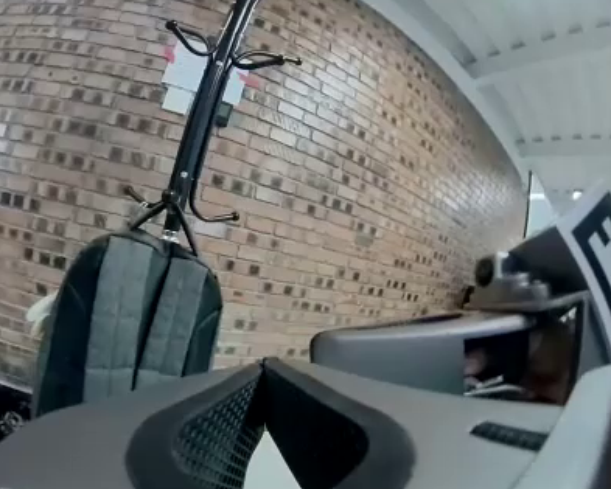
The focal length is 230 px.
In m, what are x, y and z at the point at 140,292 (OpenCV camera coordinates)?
(-0.227, 0.068, 0.272)

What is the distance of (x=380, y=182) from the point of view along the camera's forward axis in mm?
1176

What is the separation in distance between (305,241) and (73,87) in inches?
42.55

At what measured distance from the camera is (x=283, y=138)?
89.3 centimetres

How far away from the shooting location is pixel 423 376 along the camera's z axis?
85mm

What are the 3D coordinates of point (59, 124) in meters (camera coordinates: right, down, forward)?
(-0.802, -0.425, 0.477)

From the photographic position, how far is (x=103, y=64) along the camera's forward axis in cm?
51.3

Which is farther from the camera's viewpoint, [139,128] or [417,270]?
[417,270]

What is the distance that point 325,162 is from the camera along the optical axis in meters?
1.003

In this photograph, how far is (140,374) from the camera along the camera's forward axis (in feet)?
0.844

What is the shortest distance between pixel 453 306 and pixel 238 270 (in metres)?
1.768

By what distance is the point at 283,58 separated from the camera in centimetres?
39.2

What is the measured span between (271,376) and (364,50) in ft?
4.803

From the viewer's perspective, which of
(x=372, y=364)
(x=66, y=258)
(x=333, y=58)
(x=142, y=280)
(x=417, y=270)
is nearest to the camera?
(x=372, y=364)

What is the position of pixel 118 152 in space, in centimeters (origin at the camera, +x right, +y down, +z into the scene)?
(-61.2, -32.0, 60.5)

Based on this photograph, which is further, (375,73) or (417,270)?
(417,270)

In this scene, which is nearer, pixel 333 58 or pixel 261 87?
pixel 261 87

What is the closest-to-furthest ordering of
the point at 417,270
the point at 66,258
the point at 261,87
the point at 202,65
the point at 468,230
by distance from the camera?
the point at 66,258 < the point at 202,65 < the point at 261,87 < the point at 417,270 < the point at 468,230

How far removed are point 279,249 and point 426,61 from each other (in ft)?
5.195

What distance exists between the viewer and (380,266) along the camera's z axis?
1260mm

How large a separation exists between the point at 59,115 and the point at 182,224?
0.733m

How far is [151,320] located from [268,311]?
2.305 feet

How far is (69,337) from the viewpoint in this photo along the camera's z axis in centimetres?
19.4
